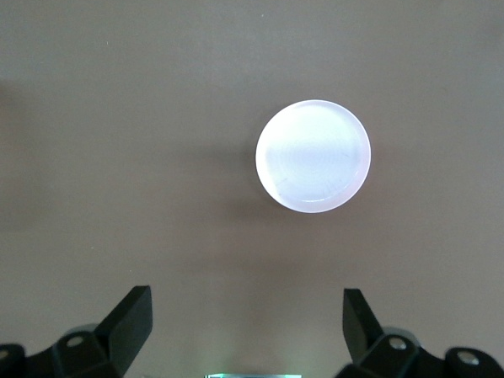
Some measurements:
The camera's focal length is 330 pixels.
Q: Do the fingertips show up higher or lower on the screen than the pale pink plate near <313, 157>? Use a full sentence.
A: The fingertips are lower in the picture.
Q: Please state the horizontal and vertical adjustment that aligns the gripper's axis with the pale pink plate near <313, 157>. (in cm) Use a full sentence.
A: The in-plane displacement from the gripper axis to the pale pink plate near <313, 157> amounts to 8.3 cm right and 4.9 cm up.
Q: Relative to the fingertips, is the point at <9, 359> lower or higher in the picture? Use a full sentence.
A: In the picture, the point at <9, 359> appears lower than the fingertips.
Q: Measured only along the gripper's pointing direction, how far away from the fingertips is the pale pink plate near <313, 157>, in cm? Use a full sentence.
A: The fingertips would draw level with the pale pink plate near <313, 157> after a forward move of 38.6 cm.
